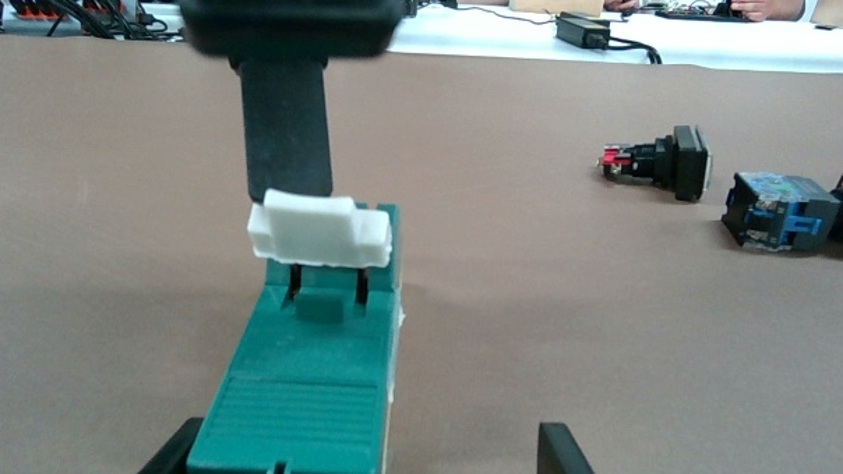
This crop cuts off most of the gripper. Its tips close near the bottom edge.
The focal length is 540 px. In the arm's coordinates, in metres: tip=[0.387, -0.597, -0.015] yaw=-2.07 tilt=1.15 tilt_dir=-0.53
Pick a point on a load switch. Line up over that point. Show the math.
Load switch: at (311, 381)
Spot straight below the gripper: (379, 452)
Gap right in the image: about -0.018 m
Gap up in the image: about -0.006 m (measured in the arm's xy plane; from this camera angle, the point appears above the landing spot)
Image right, in the arm's axes = (cos(yaw), sin(yaw)) = (cos(-2.07), sin(-2.07)) = (-0.479, -0.878)
Image up, in the arm's axes = (-sin(yaw), cos(yaw)) = (0.878, -0.479)
Move = gap right * image right + gap up * image up = -0.018 * (-0.479, -0.878) + (-0.006) * (0.878, -0.479) = (0.003, 0.019) m
Target = tip + move = (0.387, -0.597) + (0.003, 0.019) = (0.390, -0.578) m
Distance to move = sqrt(0.003^2 + 0.019^2) = 0.019 m
Lined up already (within 0.02 m)? 0.019 < 0.02, so yes
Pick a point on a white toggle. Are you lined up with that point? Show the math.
White toggle: at (317, 227)
Spot straight below the gripper: (379, 452)
Gap right in the image: about -0.018 m
Gap up in the image: about 0.015 m
Image right, in the arm's axes = (cos(yaw), sin(yaw)) = (cos(-2.07), sin(-2.07)) = (-0.479, -0.878)
Image up, in the arm's axes = (-sin(yaw), cos(yaw)) = (0.878, -0.479)
Move = gap right * image right + gap up * image up = -0.018 * (-0.479, -0.878) + 0.015 * (0.878, -0.479) = (0.022, 0.009) m
Target = tip + move = (0.387, -0.597) + (0.022, 0.009) = (0.409, -0.588) m
Distance to move = sqrt(0.022^2 + 0.009^2) = 0.024 m
Lined up (within 0.02 m)? 0.024 >= 0.02, so no
